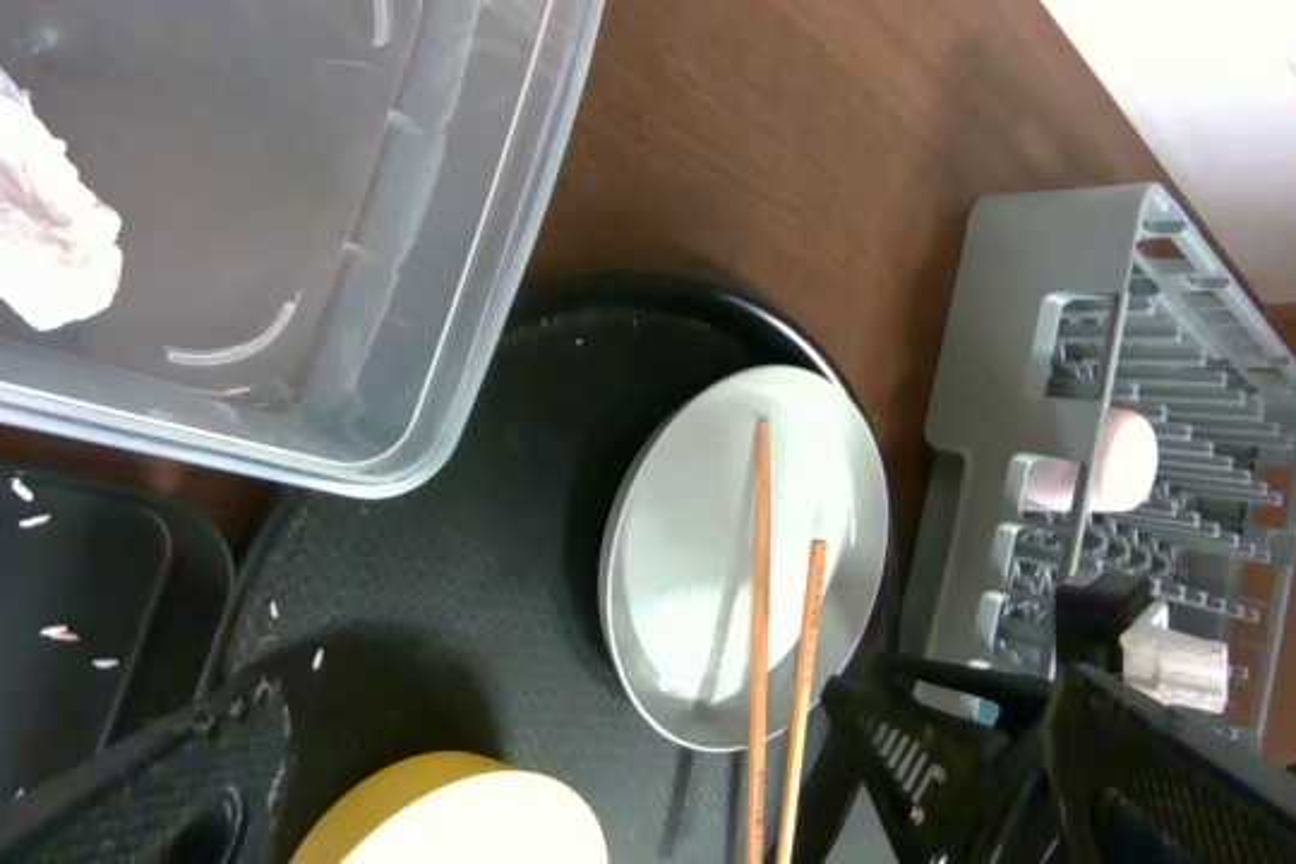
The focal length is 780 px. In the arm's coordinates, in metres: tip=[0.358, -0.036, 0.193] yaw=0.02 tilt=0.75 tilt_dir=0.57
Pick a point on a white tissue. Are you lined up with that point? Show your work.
White tissue: at (8, 219)
Spot straight below the gripper: (283, 490)
Error right in the picture ≈ -0.063 m
Error up in the picture ≈ 0.071 m
Picture right, in the arm's axes = (cos(yaw), sin(yaw)) = (cos(0.02), sin(0.02)) = (1.000, 0.020)
Picture up, in the arm's axes = (-sin(yaw), cos(yaw)) = (-0.020, 1.000)
Move = error right × picture right + error up × picture up = -0.063 × (1.000, 0.020) + 0.071 × (-0.020, 1.000) = (-0.064, 0.070) m
Target = tip + move = (0.358, -0.036) + (-0.064, 0.070) = (0.294, 0.034) m
Distance to move = √((-0.064)² + 0.070²) = 0.095 m
Lined up (within 0.02 m)? 0.095 ≥ 0.02, so no
